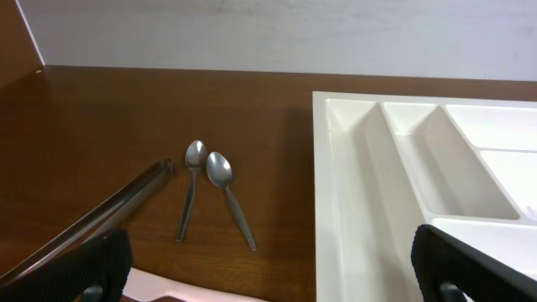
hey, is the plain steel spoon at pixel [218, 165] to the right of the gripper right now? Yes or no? no
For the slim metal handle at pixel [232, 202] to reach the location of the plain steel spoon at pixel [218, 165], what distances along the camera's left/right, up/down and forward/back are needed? 2cm left, 4cm up and 2cm forward
